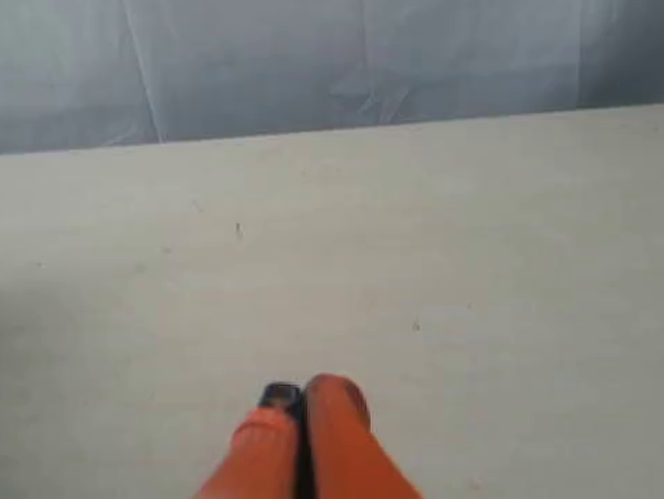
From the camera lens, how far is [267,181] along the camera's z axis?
599 mm

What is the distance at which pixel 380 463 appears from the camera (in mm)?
89

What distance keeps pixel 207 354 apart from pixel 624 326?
0.250 m

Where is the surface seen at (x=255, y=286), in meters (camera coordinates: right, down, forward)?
(-0.053, 0.025, 0.469)

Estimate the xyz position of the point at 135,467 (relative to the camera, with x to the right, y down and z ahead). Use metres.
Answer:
(-0.100, 0.111, 0.345)

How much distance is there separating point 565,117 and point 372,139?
0.186 meters

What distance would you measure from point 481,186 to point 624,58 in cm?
28.2

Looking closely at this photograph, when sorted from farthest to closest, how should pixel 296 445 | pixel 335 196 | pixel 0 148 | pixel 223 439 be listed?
pixel 0 148 > pixel 335 196 > pixel 223 439 > pixel 296 445

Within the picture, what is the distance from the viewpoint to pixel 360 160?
24.37 inches

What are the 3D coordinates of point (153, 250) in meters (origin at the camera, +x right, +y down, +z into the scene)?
(-0.137, 0.001, 0.517)

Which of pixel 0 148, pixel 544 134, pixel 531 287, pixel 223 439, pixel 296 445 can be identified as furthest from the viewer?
pixel 0 148

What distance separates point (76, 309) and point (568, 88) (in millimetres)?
553

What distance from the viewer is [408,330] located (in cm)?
41.9

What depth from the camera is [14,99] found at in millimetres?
765

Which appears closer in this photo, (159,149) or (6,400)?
(6,400)

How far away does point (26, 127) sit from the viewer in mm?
782

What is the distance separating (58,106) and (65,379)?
46.2 cm

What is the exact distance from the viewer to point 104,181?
2.042 feet

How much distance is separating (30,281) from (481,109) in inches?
19.64

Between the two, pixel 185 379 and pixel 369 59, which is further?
pixel 369 59

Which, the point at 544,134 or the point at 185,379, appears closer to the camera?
the point at 185,379

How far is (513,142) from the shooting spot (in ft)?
2.053

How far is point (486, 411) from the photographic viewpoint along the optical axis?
362 millimetres
